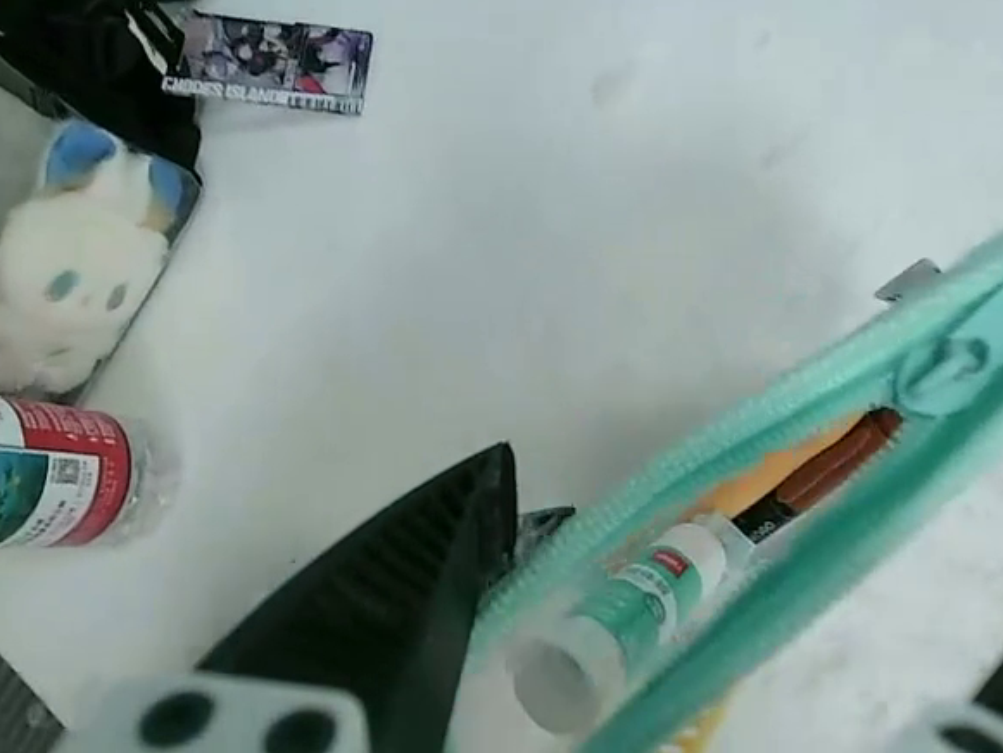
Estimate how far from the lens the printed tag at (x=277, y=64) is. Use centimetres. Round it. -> It's about 39 cm away.
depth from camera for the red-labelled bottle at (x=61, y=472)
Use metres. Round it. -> Close to 0.32 m.
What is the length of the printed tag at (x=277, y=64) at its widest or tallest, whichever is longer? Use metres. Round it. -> Estimated 0.09 m.
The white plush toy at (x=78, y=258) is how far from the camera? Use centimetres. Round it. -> Around 36 cm.
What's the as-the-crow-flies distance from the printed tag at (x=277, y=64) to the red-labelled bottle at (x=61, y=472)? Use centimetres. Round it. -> Straight line: 22 cm.
